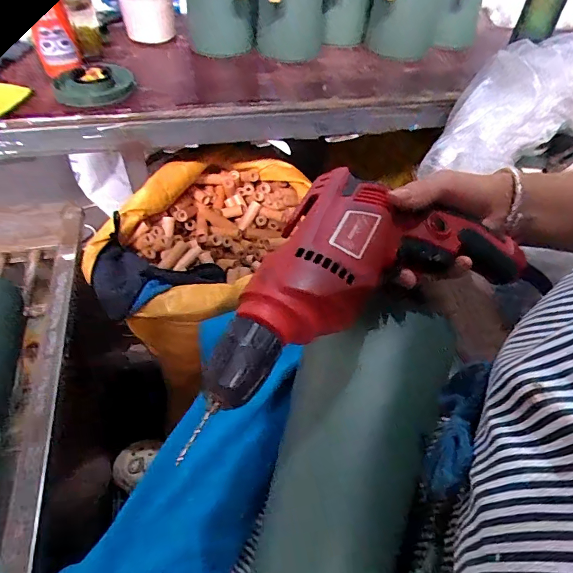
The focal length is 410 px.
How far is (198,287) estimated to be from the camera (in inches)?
25.13

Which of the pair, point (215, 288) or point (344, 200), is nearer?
point (344, 200)

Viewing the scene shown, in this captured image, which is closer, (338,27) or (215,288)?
(215,288)

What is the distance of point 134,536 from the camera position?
0.320m

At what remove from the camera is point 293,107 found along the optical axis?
2.315 feet

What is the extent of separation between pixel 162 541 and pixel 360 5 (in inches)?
38.86

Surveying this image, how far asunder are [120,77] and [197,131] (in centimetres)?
19.0

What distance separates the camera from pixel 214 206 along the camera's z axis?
91.2 centimetres

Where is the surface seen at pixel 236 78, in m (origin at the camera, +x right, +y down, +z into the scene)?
(-0.102, -0.421, 0.828)

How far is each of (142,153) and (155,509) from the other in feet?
1.982

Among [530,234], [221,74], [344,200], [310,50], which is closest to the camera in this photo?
[344,200]

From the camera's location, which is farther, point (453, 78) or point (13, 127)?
point (453, 78)

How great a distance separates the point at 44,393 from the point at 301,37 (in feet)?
3.168

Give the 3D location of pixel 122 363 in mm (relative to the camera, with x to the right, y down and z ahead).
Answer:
(-458, 216, 1139)

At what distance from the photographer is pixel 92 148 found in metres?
0.712

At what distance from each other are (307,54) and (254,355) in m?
1.093

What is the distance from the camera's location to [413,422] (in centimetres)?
32.3

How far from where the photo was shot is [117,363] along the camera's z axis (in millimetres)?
1131

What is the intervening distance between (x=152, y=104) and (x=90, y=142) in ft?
0.405

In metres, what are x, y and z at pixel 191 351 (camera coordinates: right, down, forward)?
(-0.154, 0.105, 0.658)

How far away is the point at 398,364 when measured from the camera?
0.328 metres

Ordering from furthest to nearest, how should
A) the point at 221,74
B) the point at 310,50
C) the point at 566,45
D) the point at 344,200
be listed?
1. the point at 310,50
2. the point at 221,74
3. the point at 566,45
4. the point at 344,200

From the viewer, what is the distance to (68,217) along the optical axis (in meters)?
0.746
